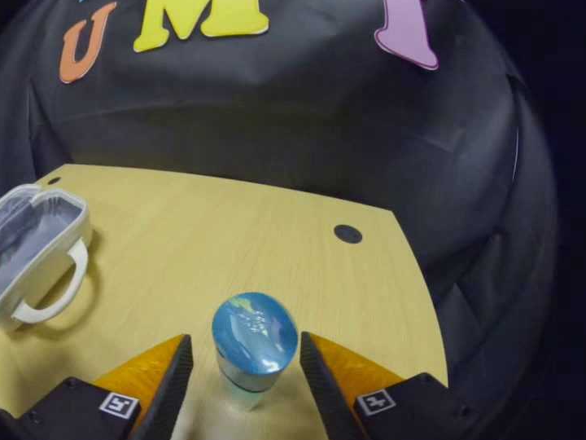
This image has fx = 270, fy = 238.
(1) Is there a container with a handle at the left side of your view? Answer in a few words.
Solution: Yes, there is.
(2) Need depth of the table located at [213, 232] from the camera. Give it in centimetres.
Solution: 41.8 cm
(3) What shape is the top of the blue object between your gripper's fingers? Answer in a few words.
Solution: Round, like a circle.
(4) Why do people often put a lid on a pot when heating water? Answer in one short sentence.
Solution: A lid traps heat so the water boils faster.
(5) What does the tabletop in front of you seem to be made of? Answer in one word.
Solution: Wood
